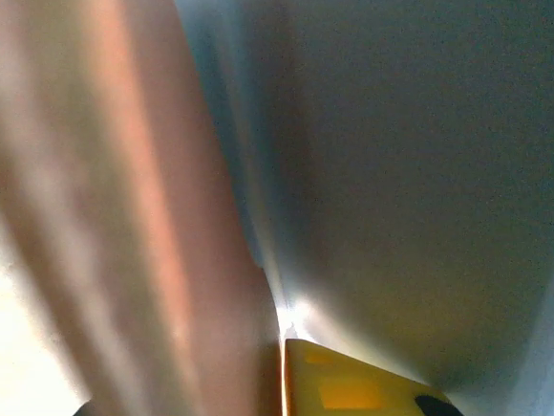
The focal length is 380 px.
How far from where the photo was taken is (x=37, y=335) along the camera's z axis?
188 millimetres

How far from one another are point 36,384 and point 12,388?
1.0 centimetres

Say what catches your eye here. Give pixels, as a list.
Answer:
- grey-blue inner pocket (396, 178)

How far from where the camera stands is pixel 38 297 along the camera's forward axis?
19.5cm

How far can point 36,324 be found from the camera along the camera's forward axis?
0.190 metres

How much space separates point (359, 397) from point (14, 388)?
17.7 cm

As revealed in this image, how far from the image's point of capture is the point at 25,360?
0.177m

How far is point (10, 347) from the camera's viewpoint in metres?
0.175

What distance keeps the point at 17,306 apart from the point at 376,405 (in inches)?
7.63

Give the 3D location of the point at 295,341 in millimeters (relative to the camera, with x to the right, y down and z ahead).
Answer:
(4, 31, 86)

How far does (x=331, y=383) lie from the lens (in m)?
0.071

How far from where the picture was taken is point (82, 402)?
0.190 metres

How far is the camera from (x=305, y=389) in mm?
66

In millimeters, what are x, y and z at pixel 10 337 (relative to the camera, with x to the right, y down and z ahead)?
(-131, 63, 177)
